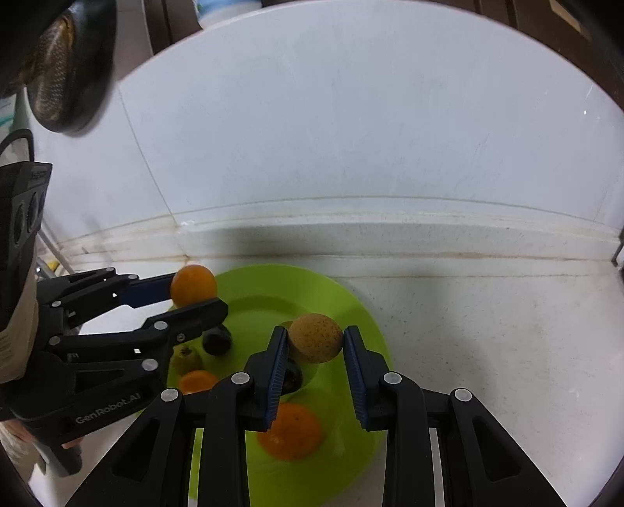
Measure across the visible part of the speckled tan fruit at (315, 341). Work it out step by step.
True size ≈ 2.4 cm
Opposite edges: (308, 313), (321, 363)
Size in pixels = √((321 − 308)² + (363 − 313)²) = 52 px
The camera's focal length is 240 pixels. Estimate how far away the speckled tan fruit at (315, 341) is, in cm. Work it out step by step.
Distance from the camera = focal length × true size / size in pixels = 240 × 2.4 / 52 = 11.1 cm
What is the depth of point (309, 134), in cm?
17.6
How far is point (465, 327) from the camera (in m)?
0.177
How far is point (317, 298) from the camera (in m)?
0.202
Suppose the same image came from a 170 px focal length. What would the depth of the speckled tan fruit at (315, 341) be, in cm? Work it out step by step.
Distance from the camera = focal length × true size / size in pixels = 170 × 2.4 / 52 = 7.8 cm
